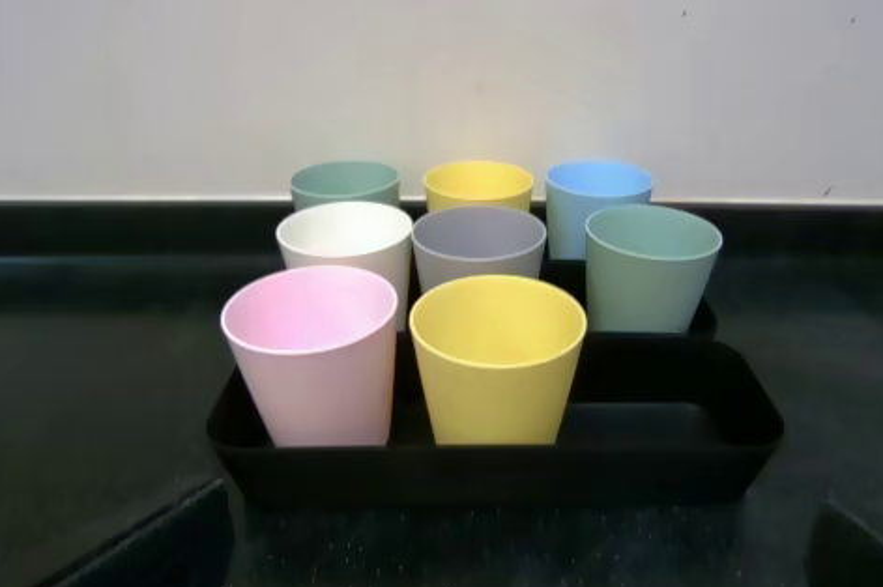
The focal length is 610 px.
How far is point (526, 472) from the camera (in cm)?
27.0
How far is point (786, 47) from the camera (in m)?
0.425
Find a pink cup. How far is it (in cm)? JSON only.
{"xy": [309, 356], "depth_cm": 23.6}
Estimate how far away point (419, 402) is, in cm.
34.6
